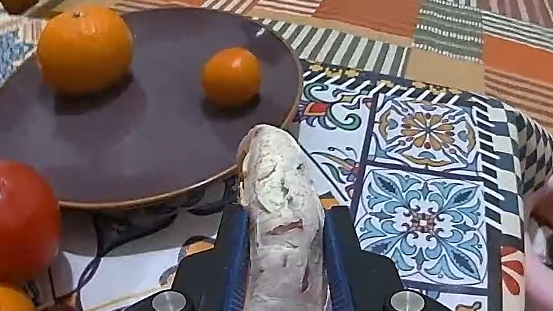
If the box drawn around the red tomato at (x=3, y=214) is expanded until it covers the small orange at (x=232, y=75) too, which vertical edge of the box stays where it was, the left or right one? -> Left.
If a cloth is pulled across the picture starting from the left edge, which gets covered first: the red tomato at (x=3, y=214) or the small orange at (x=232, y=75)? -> The red tomato.
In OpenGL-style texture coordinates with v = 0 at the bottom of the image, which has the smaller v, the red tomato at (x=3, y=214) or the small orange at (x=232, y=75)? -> The red tomato.
